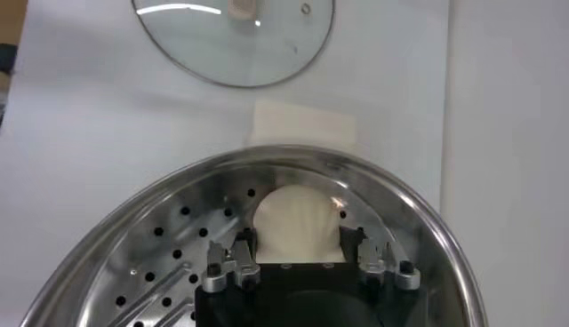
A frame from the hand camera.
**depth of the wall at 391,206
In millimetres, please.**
I'd estimate 247 mm.

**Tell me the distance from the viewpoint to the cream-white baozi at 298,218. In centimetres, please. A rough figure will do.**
About 24 cm.

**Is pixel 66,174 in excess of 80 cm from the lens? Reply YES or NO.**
NO.

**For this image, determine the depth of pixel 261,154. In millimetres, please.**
Depth: 244 mm.

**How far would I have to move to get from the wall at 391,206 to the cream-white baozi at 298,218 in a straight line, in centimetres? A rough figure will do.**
Straight line: 8 cm.

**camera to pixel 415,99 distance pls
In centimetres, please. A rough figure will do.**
I'd say 46 cm.

